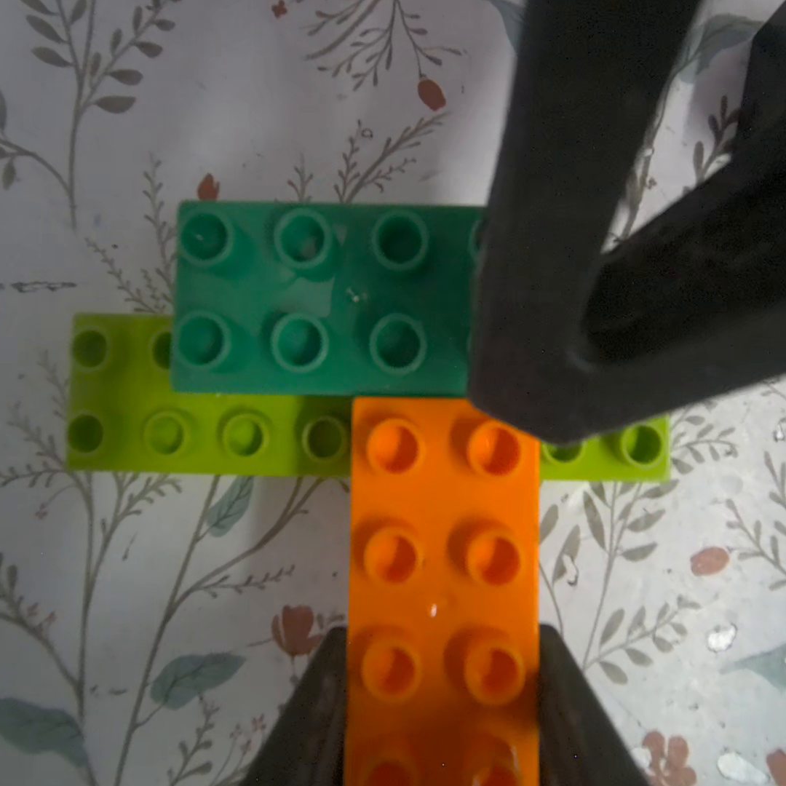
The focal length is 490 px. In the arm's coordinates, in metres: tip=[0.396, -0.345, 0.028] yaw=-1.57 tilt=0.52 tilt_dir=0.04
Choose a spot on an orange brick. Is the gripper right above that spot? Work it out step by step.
Orange brick: pixel (441, 546)
Where the gripper would land: (450, 649)
Error right in the picture ≈ -0.001 m
Error up in the picture ≈ 0.023 m
Picture right, in the arm's axes = (cos(yaw), sin(yaw)) = (cos(-1.57), sin(-1.57)) = (0.001, -1.000)
Picture up, in the arm's axes = (-sin(yaw), cos(yaw)) = (1.000, 0.001)
Move = error right × picture right + error up × picture up = -0.001 × (0.001, -1.000) + 0.023 × (1.000, 0.001) = (0.023, 0.001) m
Goal = tip + move = (0.396, -0.345) + (0.023, 0.001) = (0.419, -0.344) m
Distance to move = √(0.023² + 0.001²) = 0.023 m
Lined up (within 0.02 m)? 0.023 ≥ 0.02, so no
